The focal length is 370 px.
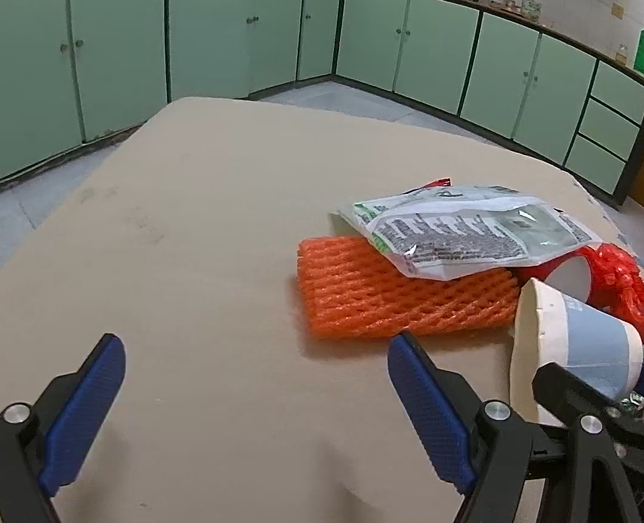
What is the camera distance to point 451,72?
1.821m

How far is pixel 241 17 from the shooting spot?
1407 millimetres

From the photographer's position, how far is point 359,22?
6.399ft

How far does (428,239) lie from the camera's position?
181 millimetres

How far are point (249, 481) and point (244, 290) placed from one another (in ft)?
0.336

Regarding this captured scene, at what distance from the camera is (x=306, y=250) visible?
196mm

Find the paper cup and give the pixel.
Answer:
(577, 342)

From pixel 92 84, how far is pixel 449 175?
1.290 metres

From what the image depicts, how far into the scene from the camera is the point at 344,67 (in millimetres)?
2182

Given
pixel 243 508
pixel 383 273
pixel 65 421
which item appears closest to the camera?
pixel 65 421

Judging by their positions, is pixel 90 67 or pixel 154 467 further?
pixel 90 67

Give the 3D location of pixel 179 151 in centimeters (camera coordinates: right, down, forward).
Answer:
(-12.4, -9.7, 30.0)

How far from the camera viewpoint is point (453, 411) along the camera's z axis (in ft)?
0.253

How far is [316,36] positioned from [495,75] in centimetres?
107.0

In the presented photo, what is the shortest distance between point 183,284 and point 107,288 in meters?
0.044

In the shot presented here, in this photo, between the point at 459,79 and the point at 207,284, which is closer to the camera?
the point at 207,284

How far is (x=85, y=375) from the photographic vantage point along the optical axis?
7.8cm

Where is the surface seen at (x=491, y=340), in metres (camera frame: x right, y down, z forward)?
(0.100, 0.047, 0.196)
